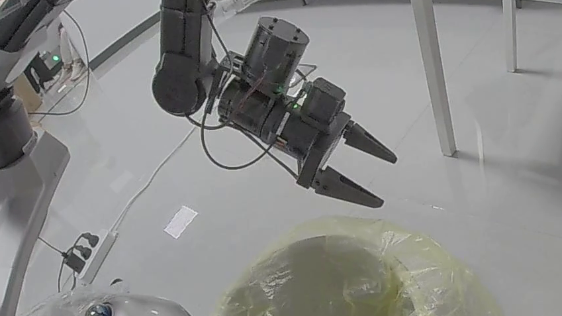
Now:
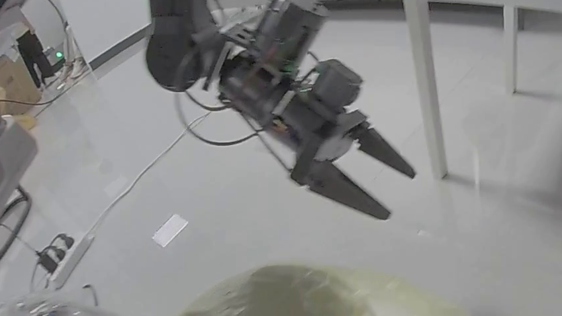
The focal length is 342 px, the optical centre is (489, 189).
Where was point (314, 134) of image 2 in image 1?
moved
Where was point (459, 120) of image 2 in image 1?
[463, 100]
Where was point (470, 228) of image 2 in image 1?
[479, 201]
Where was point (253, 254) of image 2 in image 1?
[277, 236]
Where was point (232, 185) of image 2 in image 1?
[250, 173]
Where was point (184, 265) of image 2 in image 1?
[211, 251]
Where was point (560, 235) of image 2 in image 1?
out of view
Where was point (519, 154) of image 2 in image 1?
[521, 130]
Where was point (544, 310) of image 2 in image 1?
[549, 273]
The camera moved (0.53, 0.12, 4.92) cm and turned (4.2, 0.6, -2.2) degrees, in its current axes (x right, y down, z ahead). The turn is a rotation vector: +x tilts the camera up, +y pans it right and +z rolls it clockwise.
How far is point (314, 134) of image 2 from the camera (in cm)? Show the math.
In image 1: it moved, so can't triangulate
Depth by eye ≈ 27.5 cm
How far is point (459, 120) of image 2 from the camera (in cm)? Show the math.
In image 1: (463, 100)
Lens distortion: small
Without the rotation = (463, 100) rotated by (-4.2, -0.6, 2.2) degrees = (463, 125)
Disparity in y = 125 − 120 = 5 px, too small to triangulate
Depth by eye ≈ 84.2 cm
